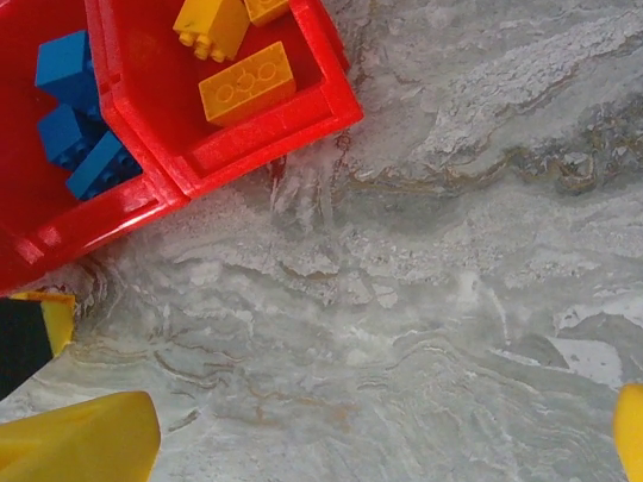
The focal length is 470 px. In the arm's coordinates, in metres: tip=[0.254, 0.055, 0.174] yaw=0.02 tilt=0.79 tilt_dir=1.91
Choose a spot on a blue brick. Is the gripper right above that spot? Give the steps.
Blue brick: pixel (108, 164)
Spot straight below the gripper: (481, 388)
Gap right in the picture ≈ -0.228 m
Gap up in the picture ≈ 0.146 m
Picture right, in the arm's axes = (cos(yaw), sin(yaw)) = (cos(0.02), sin(0.02)) = (1.000, 0.020)
Picture up, in the arm's axes = (-sin(yaw), cos(yaw)) = (-0.020, 1.000)
Move = gap right × picture right + gap up × picture up = -0.228 × (1.000, 0.020) + 0.146 × (-0.020, 1.000) = (-0.231, 0.141) m
New position = tip + move = (0.254, 0.055) + (-0.231, 0.141) = (0.023, 0.196) m
Length of the move = √((-0.231)² + 0.141²) = 0.271 m
Lined up (within 0.02 m)? 0.271 ≥ 0.02, so no
